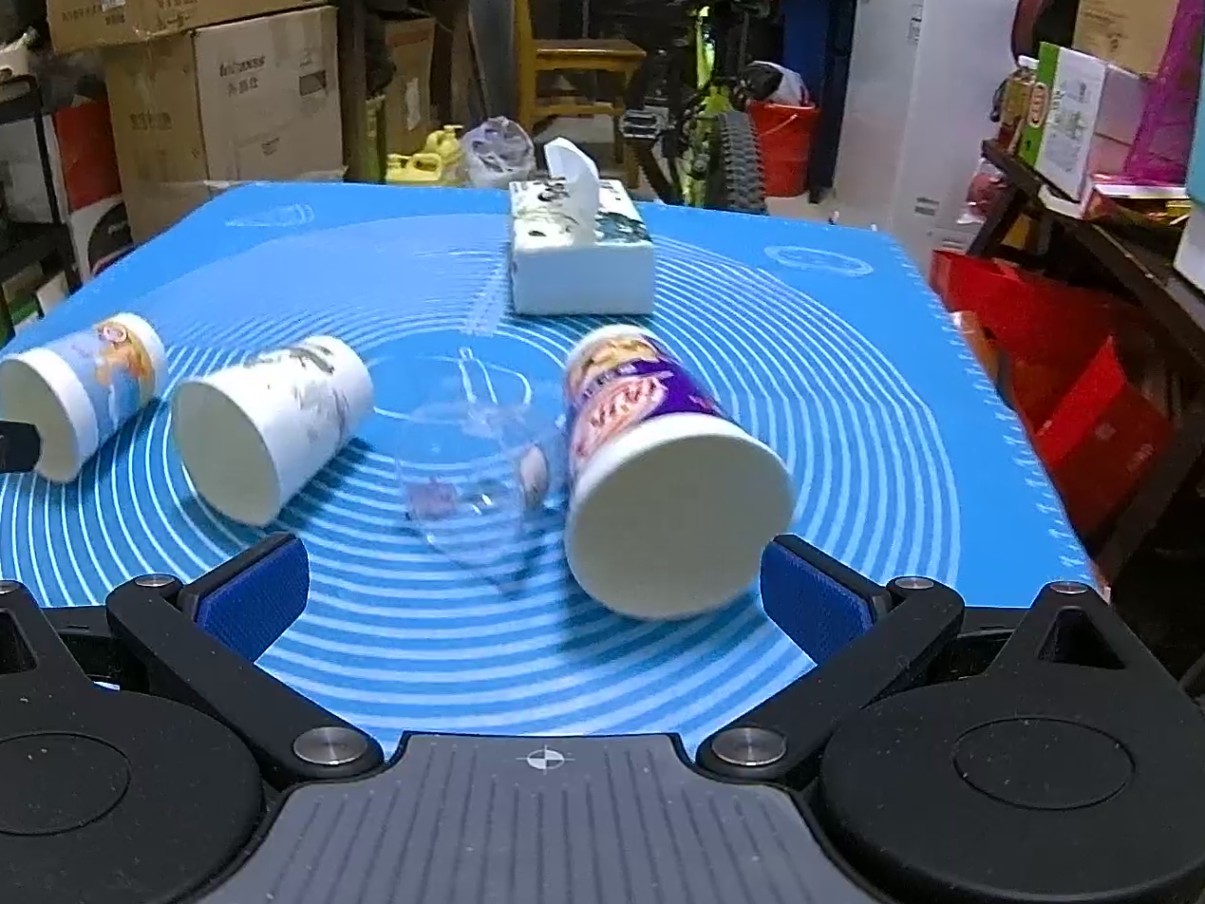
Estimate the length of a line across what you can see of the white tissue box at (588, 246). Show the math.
Actual size ≈ 8.7 cm
Edge pixels: (511, 246), (651, 246)
Size in pixels = 651 − 511 = 140 px
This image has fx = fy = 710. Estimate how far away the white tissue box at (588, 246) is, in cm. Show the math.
Depth = focal length × actual size / size in pixels = 710 × 8.7 / 140 = 44.1 cm
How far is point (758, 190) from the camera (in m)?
0.797
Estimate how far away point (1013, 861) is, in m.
0.035
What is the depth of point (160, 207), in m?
1.081
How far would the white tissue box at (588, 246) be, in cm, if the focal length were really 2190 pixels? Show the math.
Depth = focal length × actual size / size in pixels = 2190 × 8.7 / 140 = 136.1 cm
